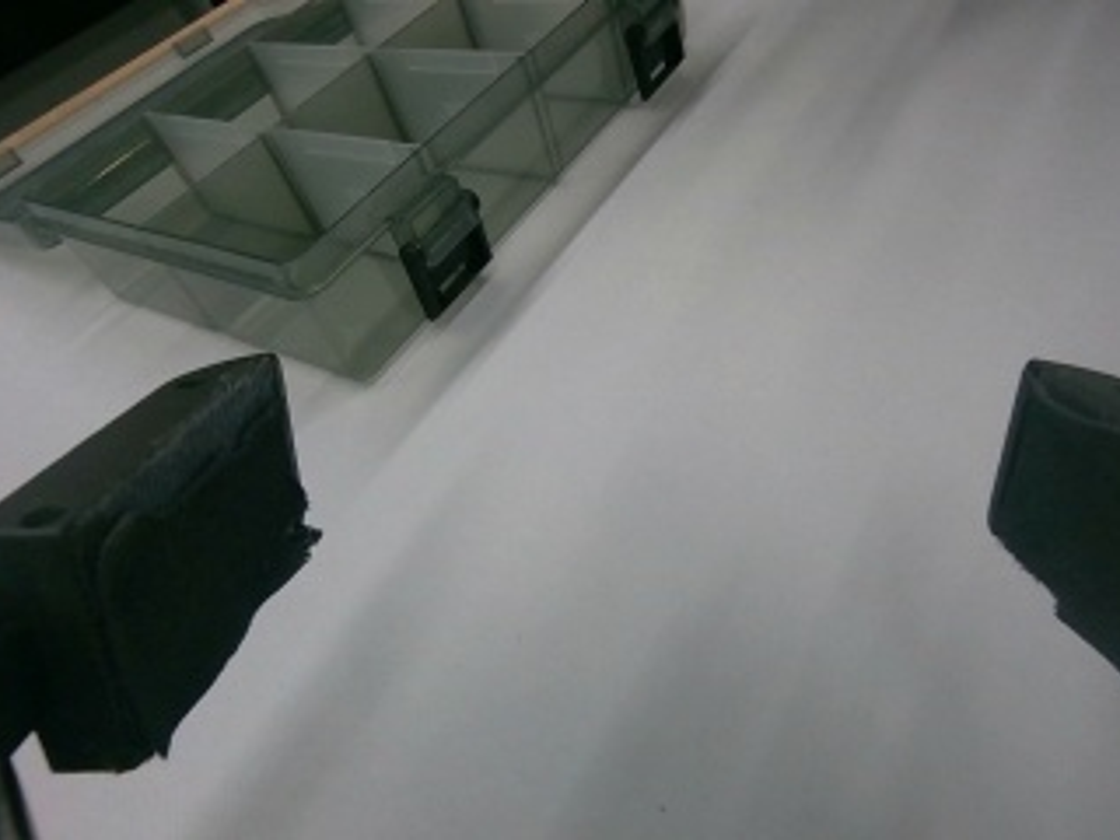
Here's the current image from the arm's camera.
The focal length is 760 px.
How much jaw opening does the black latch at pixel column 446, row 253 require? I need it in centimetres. 2.4
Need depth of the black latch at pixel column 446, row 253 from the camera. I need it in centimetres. 19.6
